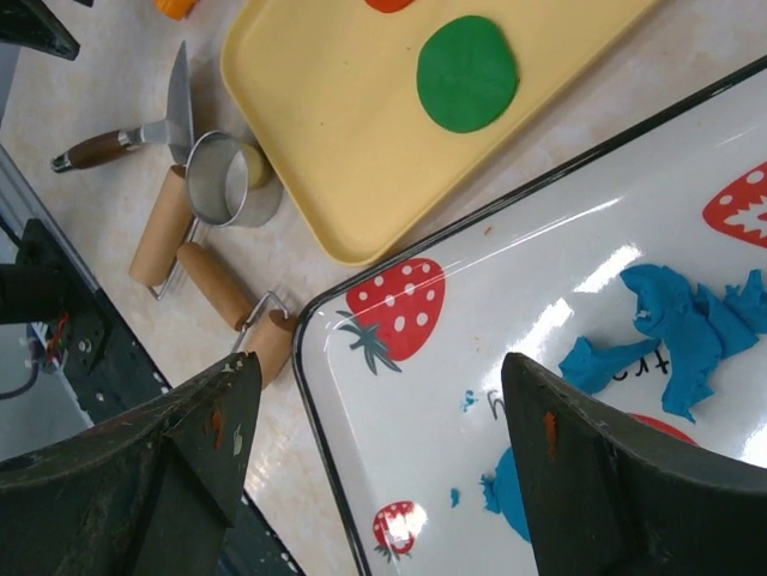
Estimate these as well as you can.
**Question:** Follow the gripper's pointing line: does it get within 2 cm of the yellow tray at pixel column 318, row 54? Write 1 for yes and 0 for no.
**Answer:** 0

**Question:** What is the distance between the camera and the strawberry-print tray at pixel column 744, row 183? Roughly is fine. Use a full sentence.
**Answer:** As far as I can tell, the strawberry-print tray at pixel column 744, row 183 is 23 cm from the camera.

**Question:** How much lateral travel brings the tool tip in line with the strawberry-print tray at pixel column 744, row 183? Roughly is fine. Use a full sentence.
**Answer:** With respect to the gripper tips, the lateral displacement of the strawberry-print tray at pixel column 744, row 183 is 16 cm right.

